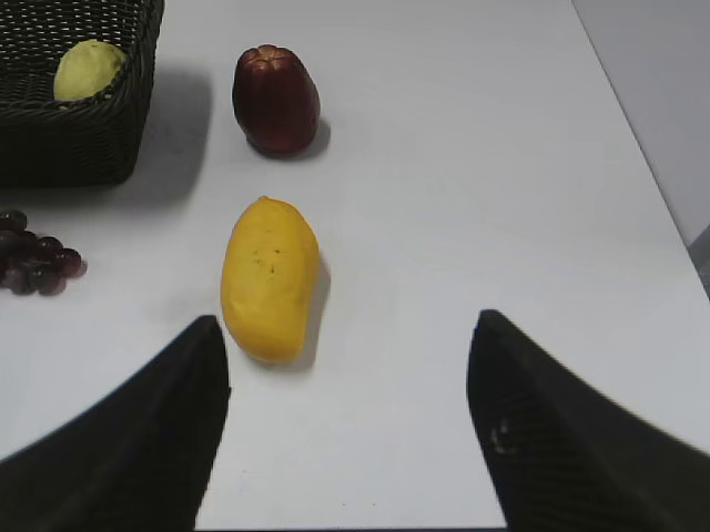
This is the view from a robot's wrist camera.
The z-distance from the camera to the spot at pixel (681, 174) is 41.6cm.
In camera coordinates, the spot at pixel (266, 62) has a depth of 41.8cm.
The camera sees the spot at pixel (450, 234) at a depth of 41.0cm.
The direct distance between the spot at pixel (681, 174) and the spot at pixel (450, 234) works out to 18.1cm.
